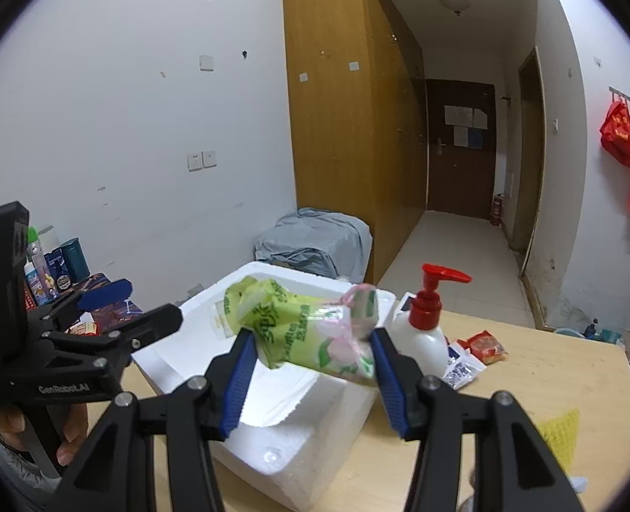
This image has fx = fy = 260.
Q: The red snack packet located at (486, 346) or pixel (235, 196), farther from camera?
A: pixel (235, 196)
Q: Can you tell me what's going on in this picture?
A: A hand-held gripper holds a green and pink packet above a white foam box on a wooden table, with a hallway and a tall wooden cabinet behind.
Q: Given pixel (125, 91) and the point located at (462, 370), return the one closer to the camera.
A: point located at (462, 370)
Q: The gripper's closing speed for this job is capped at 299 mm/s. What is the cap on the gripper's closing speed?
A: 299 mm/s
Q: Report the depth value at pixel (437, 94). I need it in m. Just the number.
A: 2.98
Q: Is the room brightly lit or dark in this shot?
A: Fairly brightly lit
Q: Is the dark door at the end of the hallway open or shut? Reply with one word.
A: Shut
